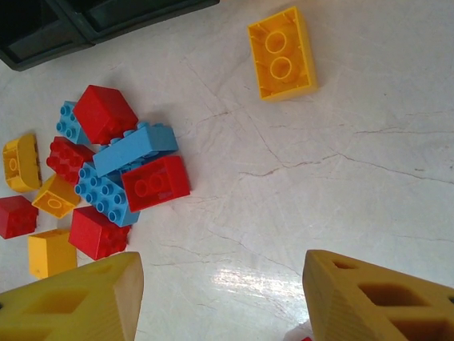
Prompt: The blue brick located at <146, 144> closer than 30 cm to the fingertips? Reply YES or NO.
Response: YES.

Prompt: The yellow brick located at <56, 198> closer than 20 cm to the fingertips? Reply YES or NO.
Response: NO.

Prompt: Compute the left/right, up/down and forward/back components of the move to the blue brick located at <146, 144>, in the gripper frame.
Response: Left by 5.3 cm, down by 2.4 cm, forward by 13.8 cm.

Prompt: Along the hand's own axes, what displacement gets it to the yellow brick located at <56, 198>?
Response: Left by 15.9 cm, down by 10.5 cm, forward by 18.4 cm.

